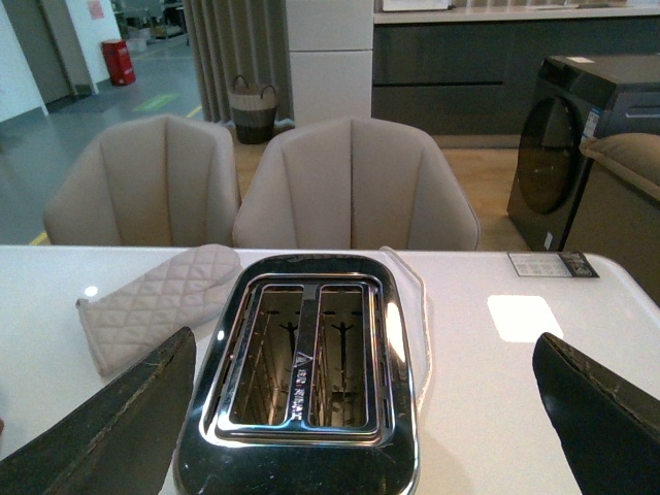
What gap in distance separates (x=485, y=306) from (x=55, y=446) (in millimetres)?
638

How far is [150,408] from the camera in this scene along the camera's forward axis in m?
0.078

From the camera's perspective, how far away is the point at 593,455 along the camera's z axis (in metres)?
0.080

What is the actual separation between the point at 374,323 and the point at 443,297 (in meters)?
0.348

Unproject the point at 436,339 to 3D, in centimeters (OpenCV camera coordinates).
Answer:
(14.9, 12.2, 57.4)

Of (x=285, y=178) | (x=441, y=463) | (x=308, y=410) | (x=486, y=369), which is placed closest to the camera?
(x=308, y=410)

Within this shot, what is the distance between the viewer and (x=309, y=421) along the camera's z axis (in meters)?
0.258

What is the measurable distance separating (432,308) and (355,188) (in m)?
0.387

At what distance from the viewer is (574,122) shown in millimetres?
1678

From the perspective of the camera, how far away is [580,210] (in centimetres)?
165.4

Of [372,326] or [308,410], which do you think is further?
[372,326]

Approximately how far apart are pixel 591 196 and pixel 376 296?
5.131ft

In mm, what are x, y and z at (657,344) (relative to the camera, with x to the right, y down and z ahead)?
(454, 128, 564)

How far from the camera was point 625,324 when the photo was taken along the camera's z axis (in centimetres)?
59.7

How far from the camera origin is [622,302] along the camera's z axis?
637mm

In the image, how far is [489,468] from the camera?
421 millimetres

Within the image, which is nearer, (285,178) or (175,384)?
(175,384)

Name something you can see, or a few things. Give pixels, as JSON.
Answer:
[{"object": "white cord", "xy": [425, 322]}]
